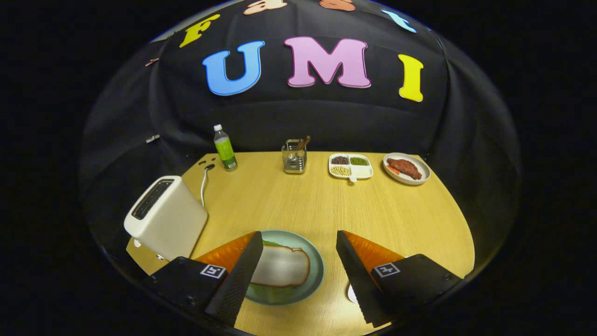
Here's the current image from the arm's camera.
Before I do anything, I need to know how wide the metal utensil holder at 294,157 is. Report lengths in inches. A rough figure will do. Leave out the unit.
3

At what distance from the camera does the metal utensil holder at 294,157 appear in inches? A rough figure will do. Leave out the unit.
20

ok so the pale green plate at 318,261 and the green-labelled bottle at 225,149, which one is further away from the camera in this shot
green-labelled bottle

